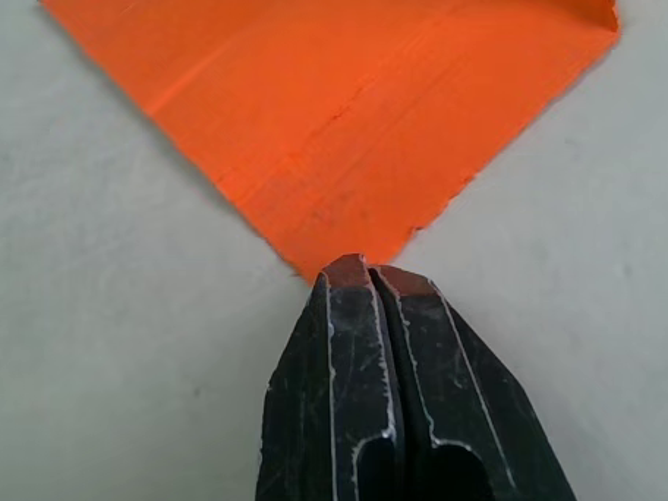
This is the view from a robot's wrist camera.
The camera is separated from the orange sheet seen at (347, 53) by 14 cm.
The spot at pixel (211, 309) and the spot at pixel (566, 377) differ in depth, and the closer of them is the spot at pixel (566, 377).
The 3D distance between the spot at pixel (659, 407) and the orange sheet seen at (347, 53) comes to 10 cm.
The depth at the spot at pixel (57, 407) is 12 cm.
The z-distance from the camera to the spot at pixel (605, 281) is 10 cm.
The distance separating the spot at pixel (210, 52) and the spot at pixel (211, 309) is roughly 7 cm.
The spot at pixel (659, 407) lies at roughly 9 cm from the camera.
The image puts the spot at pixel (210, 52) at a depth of 15 cm.
